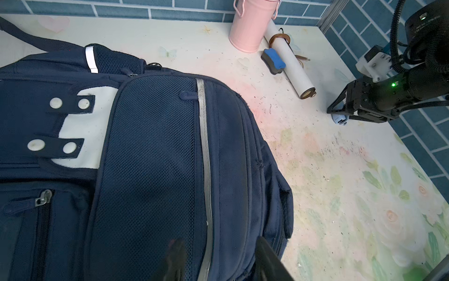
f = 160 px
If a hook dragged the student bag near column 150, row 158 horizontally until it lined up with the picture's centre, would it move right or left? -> right
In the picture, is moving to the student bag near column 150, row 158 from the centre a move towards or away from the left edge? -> towards
